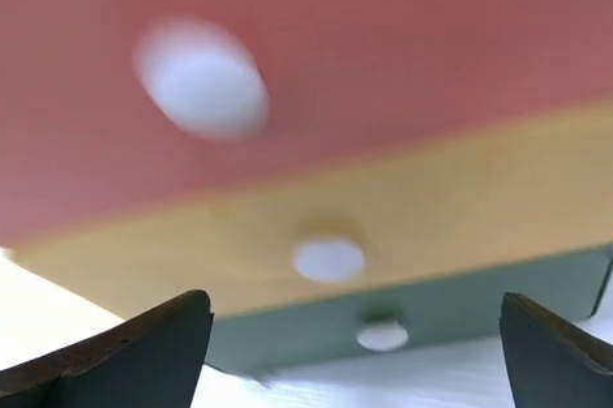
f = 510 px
If this photo were mirrored left to right, would the part of the green drawer located at (453,308) end up on the left half?
a) no b) yes
b
Would the white knob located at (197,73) be on the left or right hand side of a person facing the camera head-on?
a) left b) right
b
